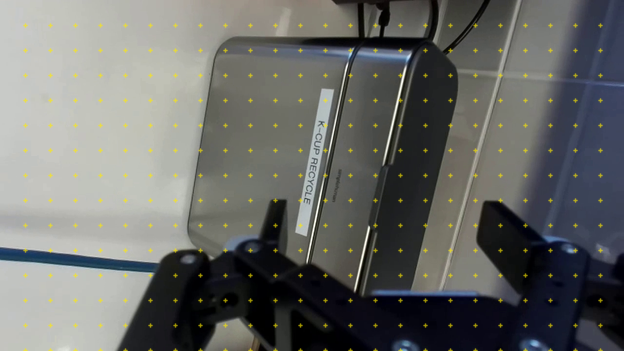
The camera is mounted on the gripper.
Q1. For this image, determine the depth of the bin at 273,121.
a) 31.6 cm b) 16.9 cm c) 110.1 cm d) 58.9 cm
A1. a

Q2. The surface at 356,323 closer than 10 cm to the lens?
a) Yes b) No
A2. a

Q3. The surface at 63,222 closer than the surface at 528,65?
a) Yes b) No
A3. a

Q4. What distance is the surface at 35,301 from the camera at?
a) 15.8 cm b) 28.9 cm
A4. b

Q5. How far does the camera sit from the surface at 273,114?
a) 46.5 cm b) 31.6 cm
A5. b

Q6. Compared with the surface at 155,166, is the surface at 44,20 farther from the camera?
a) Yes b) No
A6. b

